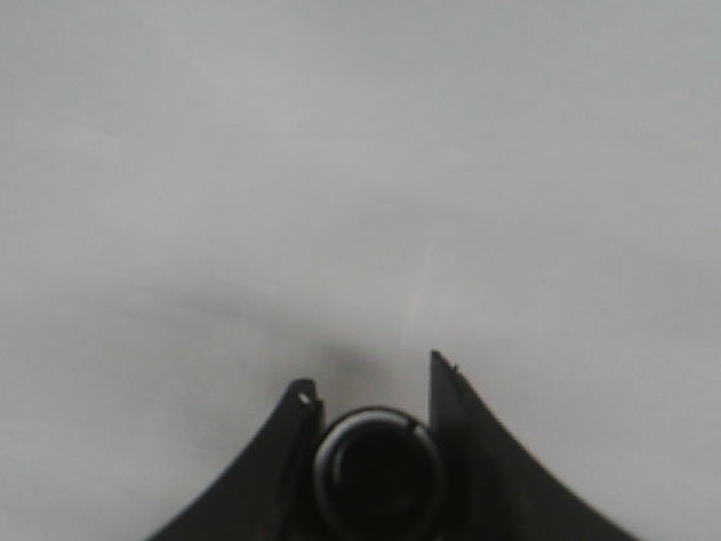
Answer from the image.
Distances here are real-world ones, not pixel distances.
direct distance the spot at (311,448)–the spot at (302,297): 9.6 centimetres
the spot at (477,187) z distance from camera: 16.3 centimetres
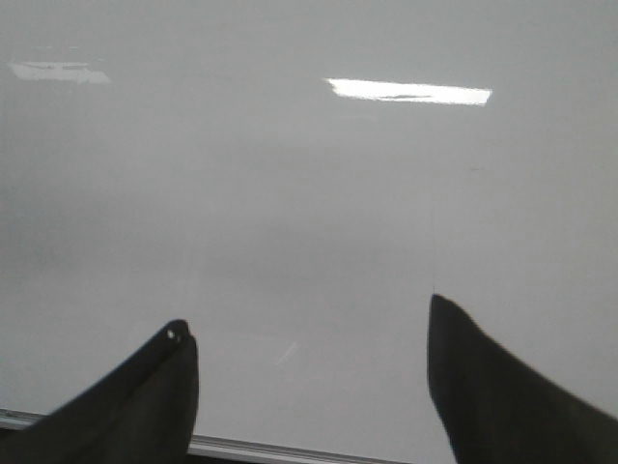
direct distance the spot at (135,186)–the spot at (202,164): 5.7 centimetres
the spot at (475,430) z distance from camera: 9.0 centimetres
